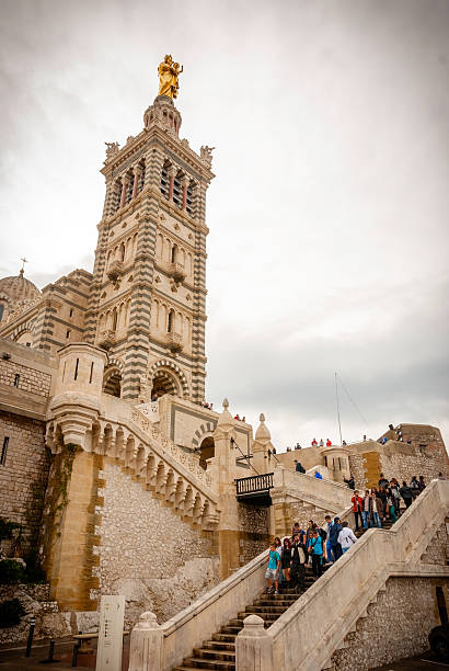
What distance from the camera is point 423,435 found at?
116 feet

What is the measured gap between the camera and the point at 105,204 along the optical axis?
3747 centimetres

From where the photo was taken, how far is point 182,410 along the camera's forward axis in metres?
24.9

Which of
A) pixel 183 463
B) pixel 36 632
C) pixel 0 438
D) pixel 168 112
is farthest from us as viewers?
pixel 168 112

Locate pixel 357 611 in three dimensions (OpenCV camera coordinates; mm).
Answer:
(2796, 5787, 9945)

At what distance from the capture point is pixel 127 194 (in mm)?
36719

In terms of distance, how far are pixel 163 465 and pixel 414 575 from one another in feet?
30.0

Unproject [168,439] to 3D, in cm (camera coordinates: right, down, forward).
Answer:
(-219, 402, 1838)

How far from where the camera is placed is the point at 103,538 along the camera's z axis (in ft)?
50.2

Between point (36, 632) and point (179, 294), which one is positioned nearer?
point (36, 632)

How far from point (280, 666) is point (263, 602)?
12.4 ft

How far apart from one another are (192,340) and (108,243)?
9.89 metres

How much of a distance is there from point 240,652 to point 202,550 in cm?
1146

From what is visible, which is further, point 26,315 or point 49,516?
point 26,315

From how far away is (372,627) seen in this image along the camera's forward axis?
10242mm

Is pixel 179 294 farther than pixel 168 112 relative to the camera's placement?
No

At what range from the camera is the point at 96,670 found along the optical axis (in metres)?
9.21

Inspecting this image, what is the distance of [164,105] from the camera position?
4031cm

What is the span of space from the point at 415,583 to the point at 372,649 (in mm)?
2761

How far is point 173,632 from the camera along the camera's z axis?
30.7ft

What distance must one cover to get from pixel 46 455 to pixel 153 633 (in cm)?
908

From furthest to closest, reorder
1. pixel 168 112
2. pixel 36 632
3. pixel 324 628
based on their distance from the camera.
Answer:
pixel 168 112 → pixel 36 632 → pixel 324 628

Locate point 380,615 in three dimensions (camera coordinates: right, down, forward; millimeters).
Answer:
(3498, 6272, 10609)
